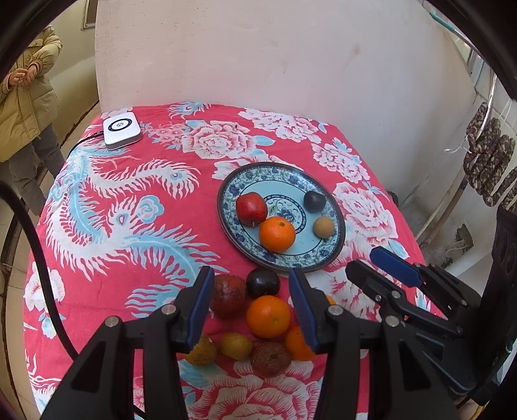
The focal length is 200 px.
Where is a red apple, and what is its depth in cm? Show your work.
Position in the image: (250, 206)
Edges: (241, 195), (260, 223)
Apparent size = √((260 − 241)² + (223 − 195)²) = 34 px
True size ≈ 3.2 cm
Distance = focal length × true size / apparent size = 200 × 3.2 / 34 = 18.8 cm
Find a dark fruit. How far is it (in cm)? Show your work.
Position in the image: (315, 202)
Edges: (314, 191), (314, 212)
Apparent size = 212 − 191 = 21 px
True size ≈ 2.4 cm
Distance = focal length × true size / apparent size = 200 × 2.4 / 21 = 22.9 cm
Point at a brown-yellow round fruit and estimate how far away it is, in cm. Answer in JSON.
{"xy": [234, 344], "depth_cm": 11.9}
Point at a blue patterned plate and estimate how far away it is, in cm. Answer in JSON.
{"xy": [280, 184], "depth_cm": 24.7}
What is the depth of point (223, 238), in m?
0.189
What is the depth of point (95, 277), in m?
0.135
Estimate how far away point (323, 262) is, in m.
0.182
